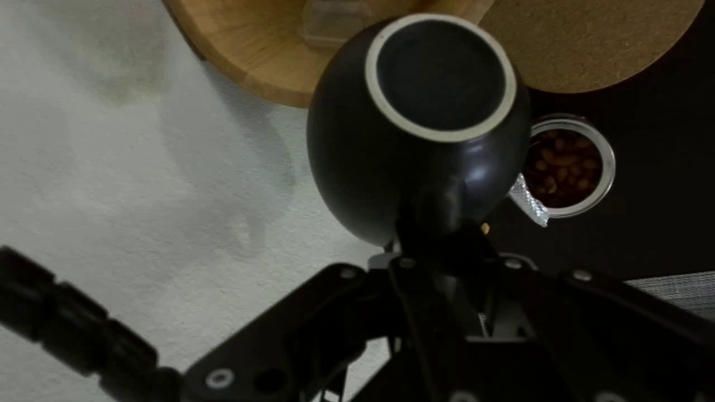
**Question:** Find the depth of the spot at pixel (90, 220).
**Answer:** 342 millimetres

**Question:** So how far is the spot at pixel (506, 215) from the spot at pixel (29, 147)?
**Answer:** 436 millimetres

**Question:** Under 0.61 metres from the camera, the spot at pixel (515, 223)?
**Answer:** yes

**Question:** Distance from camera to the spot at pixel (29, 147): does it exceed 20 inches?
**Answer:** no

